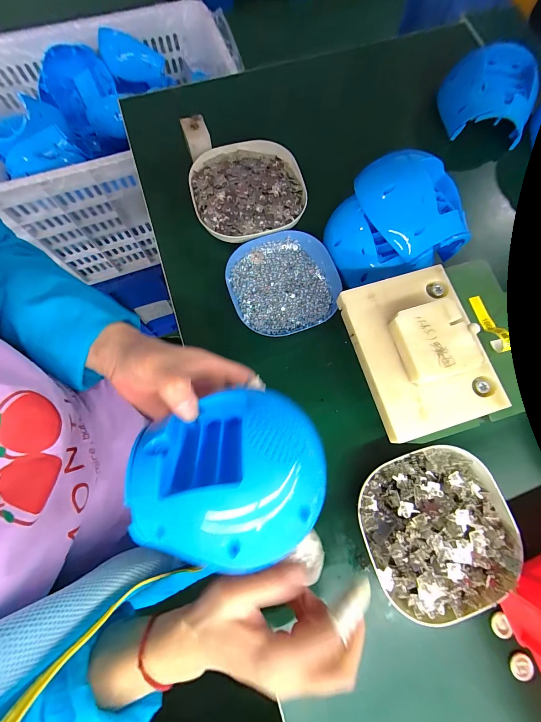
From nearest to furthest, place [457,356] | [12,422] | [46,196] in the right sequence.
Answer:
[12,422] → [457,356] → [46,196]

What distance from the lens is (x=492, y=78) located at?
1.219 feet

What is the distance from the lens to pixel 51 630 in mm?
213

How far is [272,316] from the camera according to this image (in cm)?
36.0

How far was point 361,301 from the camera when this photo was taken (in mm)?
291

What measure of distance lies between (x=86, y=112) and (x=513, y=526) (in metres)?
0.942

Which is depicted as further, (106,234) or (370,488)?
(106,234)

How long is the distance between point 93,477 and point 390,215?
408mm

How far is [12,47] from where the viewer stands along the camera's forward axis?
553 mm

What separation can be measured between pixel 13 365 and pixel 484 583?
0.434 meters

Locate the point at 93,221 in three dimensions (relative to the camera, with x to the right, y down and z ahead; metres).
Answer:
(-0.347, -0.276, 0.598)

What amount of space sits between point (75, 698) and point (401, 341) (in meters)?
0.369

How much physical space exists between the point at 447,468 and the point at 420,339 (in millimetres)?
142

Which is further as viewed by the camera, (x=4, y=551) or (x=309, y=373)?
(x=309, y=373)

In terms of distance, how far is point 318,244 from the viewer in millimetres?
365

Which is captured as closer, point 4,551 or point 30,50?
point 4,551

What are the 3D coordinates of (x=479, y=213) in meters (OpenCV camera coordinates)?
(0.330, -0.233, 0.460)

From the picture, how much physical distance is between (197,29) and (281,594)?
866 millimetres

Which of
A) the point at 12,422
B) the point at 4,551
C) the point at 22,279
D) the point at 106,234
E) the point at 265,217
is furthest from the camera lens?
the point at 106,234

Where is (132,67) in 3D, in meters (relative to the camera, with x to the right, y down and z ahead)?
(-0.262, -0.561, 0.566)

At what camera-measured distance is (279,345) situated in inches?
13.82

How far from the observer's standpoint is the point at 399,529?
282 mm

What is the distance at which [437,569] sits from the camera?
0.274 metres
